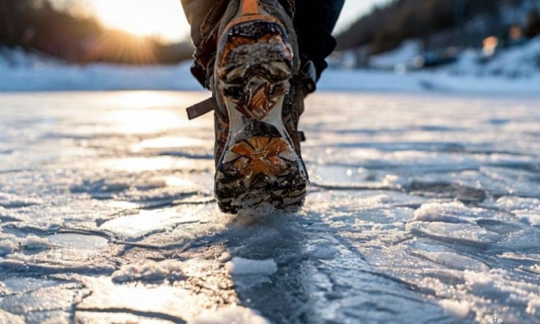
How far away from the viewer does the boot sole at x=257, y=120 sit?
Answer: 998 mm.
